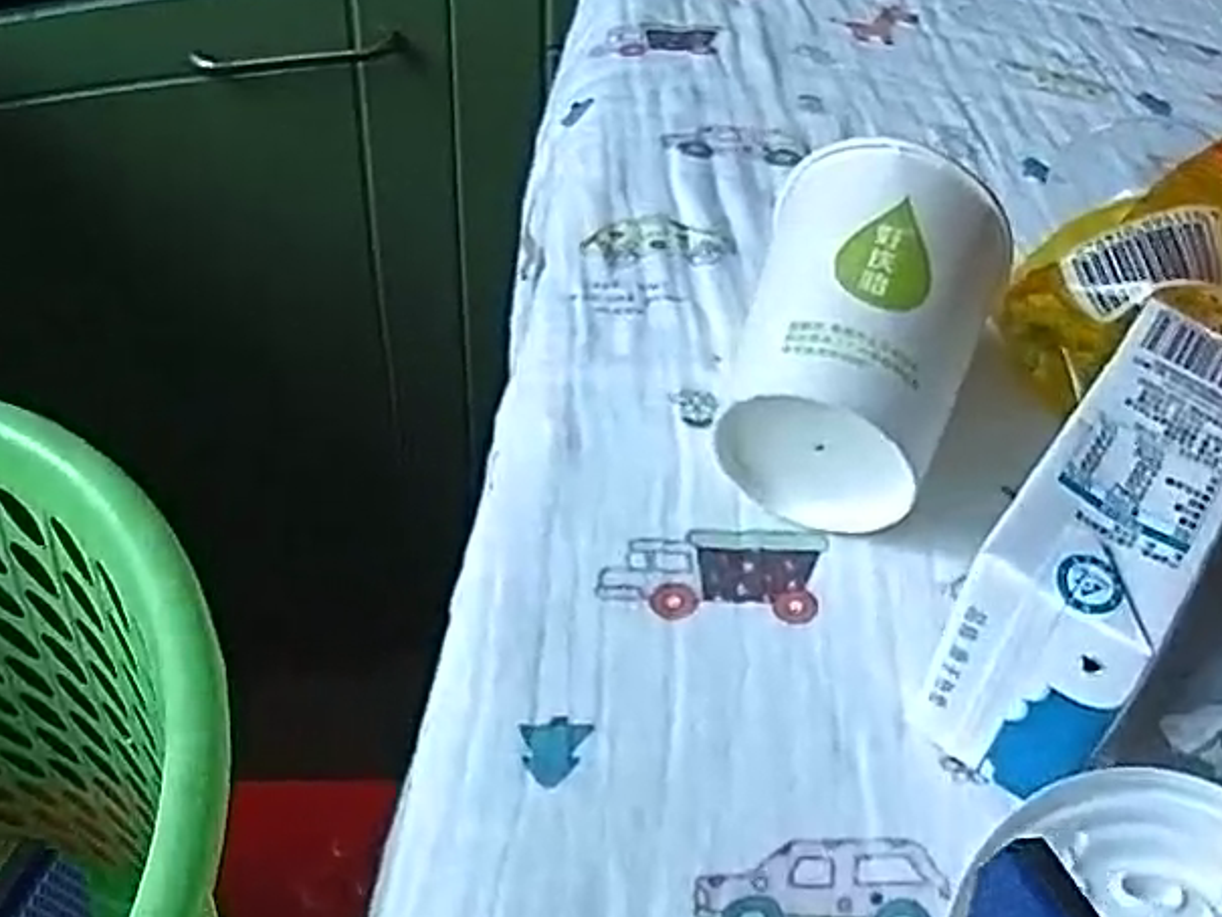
### Based on the image, is the white paper cup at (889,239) more than 5 inches across?
Nope.

### what sideways direction should the white paper cup move in to be centred in the image horizontally?
left

